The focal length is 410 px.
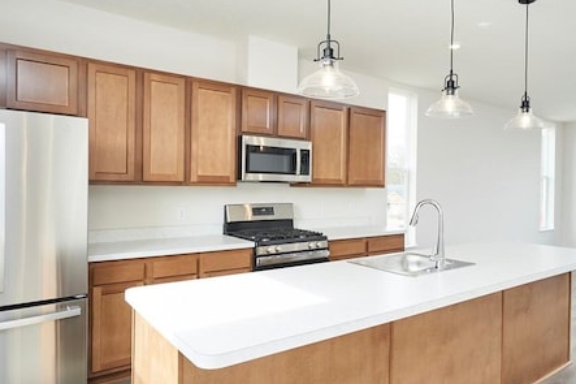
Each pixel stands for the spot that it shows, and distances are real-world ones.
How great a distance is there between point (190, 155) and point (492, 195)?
5.20 meters

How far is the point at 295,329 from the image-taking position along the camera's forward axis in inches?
53.9

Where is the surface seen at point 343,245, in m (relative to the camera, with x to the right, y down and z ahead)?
(0.55, 0.51, 3.98)

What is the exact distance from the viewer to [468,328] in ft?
7.49

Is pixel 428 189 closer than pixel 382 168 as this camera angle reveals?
No

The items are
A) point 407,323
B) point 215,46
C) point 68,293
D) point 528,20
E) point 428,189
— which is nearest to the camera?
point 407,323

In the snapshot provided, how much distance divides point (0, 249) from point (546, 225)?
8.64m

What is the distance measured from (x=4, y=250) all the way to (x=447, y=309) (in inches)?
94.5

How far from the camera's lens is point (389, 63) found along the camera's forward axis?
14.4 feet

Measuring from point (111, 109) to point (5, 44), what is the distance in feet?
2.26

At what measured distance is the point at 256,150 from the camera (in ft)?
12.2

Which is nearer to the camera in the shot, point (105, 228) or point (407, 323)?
point (407, 323)

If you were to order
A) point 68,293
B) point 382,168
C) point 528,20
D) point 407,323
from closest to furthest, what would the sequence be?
point 407,323, point 68,293, point 528,20, point 382,168

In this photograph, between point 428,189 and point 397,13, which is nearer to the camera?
point 397,13

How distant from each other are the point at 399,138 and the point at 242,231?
2.62 m

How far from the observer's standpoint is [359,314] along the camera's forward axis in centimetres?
152

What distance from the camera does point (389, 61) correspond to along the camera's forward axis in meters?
4.33

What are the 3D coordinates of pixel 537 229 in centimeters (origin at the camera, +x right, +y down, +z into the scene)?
(476, 72, 752)

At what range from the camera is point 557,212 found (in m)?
7.98

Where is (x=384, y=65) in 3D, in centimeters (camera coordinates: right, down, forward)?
(107, -140, 449)

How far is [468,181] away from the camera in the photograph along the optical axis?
6171mm

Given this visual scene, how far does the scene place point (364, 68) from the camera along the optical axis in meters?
4.61

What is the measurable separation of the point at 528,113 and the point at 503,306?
1.40m
